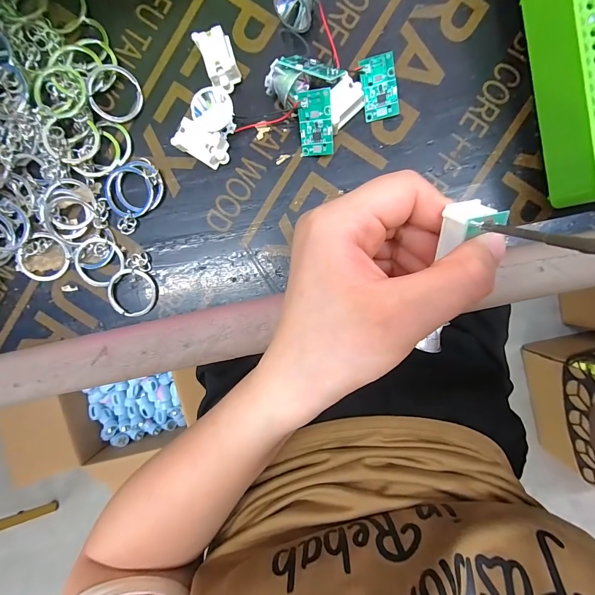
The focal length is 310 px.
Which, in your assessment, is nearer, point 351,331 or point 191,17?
point 351,331

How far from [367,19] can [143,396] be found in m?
0.904

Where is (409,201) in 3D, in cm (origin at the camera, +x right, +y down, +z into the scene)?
(4.5, -3.9, 12.7)

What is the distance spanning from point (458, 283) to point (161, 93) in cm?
19.8

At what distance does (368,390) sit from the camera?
25.0cm

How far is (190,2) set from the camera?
0.605 feet

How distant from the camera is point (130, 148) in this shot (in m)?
0.190

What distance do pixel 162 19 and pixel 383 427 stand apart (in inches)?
12.32

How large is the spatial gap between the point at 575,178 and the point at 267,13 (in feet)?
0.631

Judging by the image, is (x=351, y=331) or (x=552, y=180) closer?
(x=351, y=331)

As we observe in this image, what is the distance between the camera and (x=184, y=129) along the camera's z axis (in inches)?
6.89

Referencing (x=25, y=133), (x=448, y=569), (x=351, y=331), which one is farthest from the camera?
(x=25, y=133)

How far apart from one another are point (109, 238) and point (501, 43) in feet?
0.852

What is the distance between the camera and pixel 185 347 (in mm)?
187

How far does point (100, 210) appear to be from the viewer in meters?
0.190

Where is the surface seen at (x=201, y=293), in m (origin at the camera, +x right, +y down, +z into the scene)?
(-0.060, -0.002, 0.195)

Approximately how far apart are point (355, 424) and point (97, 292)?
207 millimetres

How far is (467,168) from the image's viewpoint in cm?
18.7

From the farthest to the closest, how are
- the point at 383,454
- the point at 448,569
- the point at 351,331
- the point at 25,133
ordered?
1. the point at 383,454
2. the point at 25,133
3. the point at 448,569
4. the point at 351,331

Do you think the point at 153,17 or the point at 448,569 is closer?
the point at 448,569

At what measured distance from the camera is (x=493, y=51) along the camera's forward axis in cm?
18.2

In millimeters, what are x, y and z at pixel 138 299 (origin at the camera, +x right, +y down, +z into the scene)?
(-100, 2, 195)

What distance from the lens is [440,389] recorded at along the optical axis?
0.805 ft
